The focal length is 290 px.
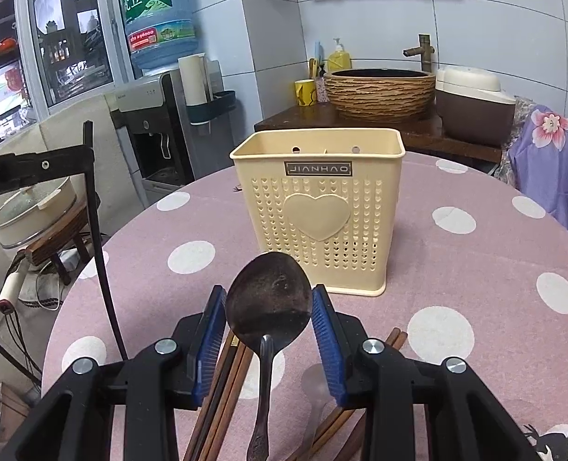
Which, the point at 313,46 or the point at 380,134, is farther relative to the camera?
the point at 313,46

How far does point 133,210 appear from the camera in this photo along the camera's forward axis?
3.635 ft

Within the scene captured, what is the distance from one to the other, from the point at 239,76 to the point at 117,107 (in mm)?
494

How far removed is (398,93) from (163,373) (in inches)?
32.31

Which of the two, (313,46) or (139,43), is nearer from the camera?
(139,43)

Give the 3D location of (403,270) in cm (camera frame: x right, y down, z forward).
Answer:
(13.6, 4.7, 30.3)

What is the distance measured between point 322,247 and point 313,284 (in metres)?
0.06

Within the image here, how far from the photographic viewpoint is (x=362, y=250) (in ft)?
0.83

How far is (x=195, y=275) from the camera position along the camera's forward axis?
1.126ft

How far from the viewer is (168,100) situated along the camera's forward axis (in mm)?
782

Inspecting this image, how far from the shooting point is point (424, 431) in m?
0.16

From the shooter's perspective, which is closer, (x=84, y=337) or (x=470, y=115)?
(x=84, y=337)

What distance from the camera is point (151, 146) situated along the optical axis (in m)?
0.99

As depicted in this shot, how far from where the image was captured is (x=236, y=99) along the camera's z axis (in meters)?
0.98

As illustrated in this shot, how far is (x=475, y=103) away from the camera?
0.51 metres

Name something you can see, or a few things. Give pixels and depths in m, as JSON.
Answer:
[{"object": "metal spoon", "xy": [268, 296], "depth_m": 0.111}]

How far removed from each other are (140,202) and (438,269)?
1174 mm

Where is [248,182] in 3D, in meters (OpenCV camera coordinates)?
(-0.031, -0.041, 0.240)
